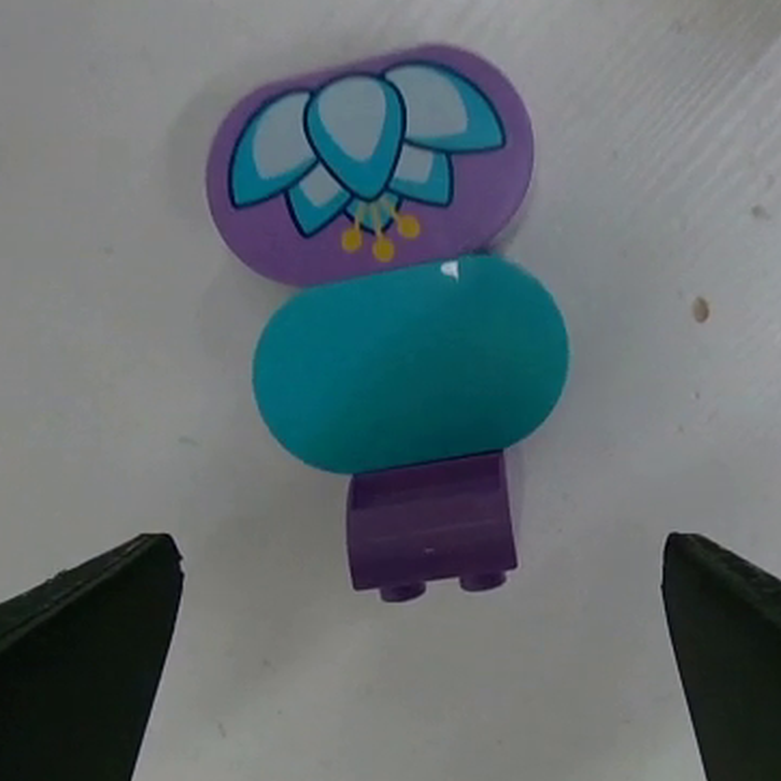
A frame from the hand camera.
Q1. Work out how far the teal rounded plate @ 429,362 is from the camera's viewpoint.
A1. 16.3 cm.

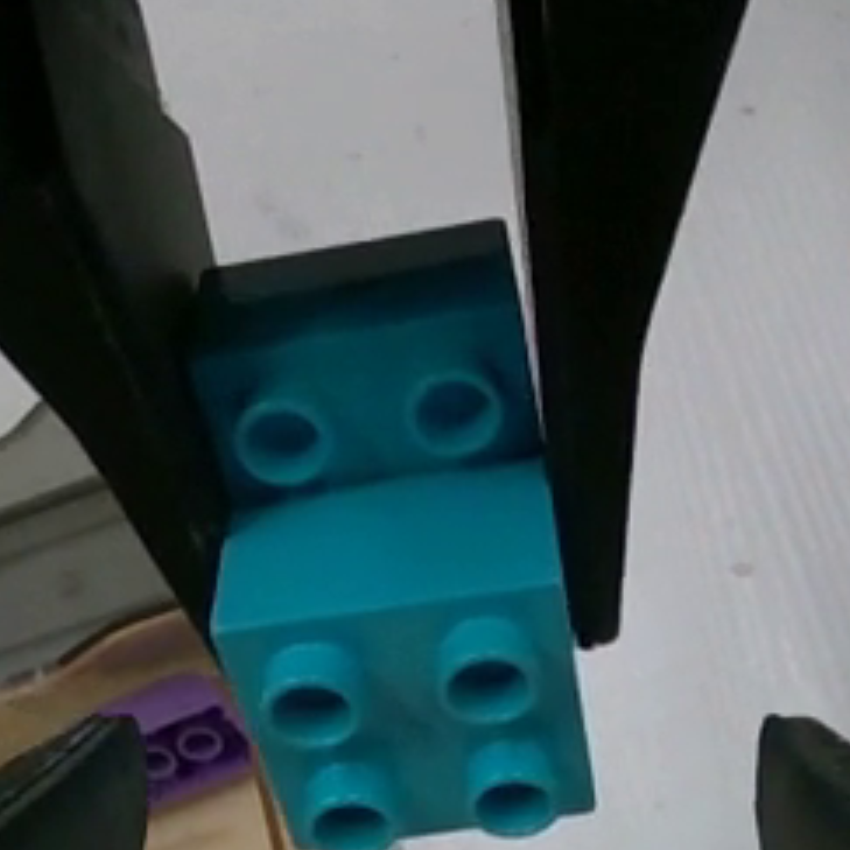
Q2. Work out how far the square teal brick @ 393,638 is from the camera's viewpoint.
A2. 12.4 cm.

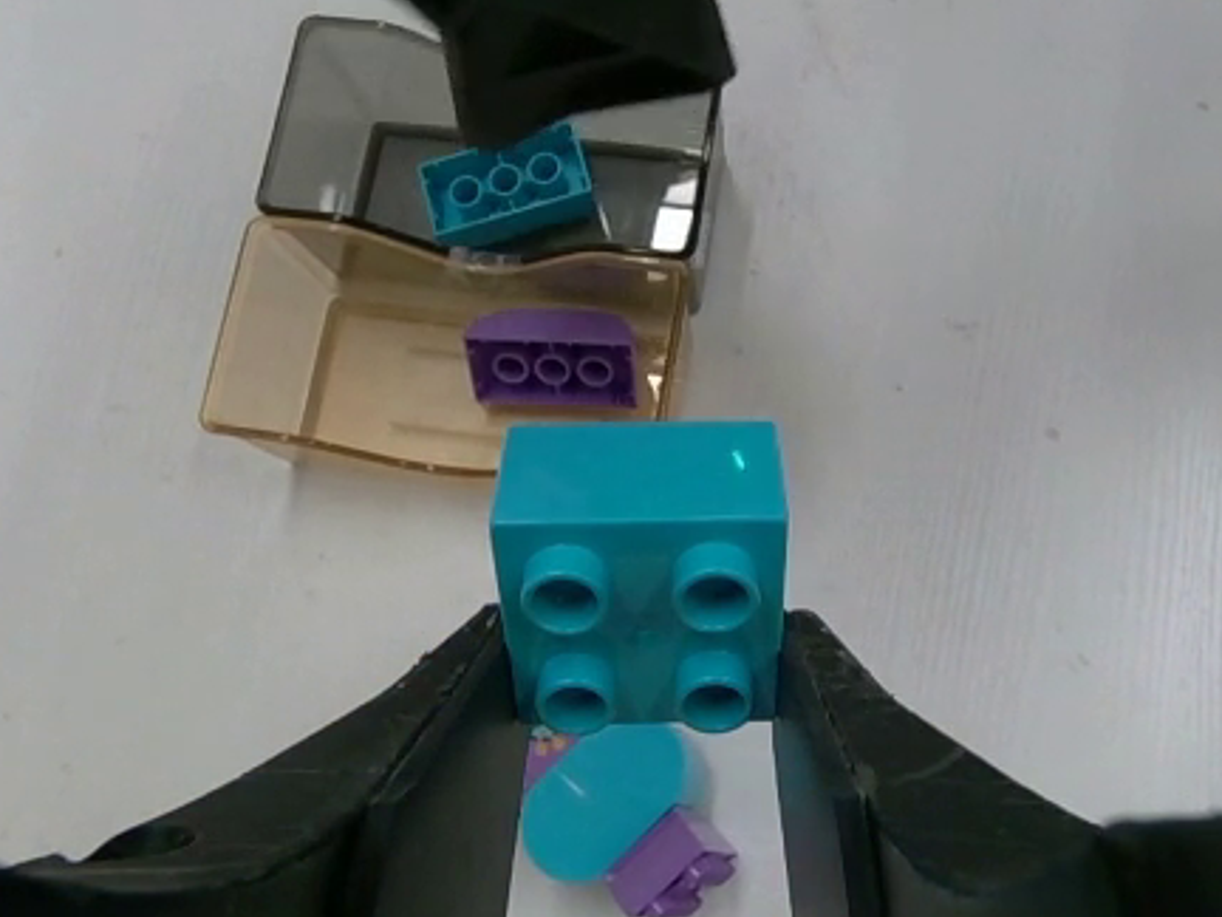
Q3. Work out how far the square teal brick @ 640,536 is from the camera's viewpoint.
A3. 11.6 cm.

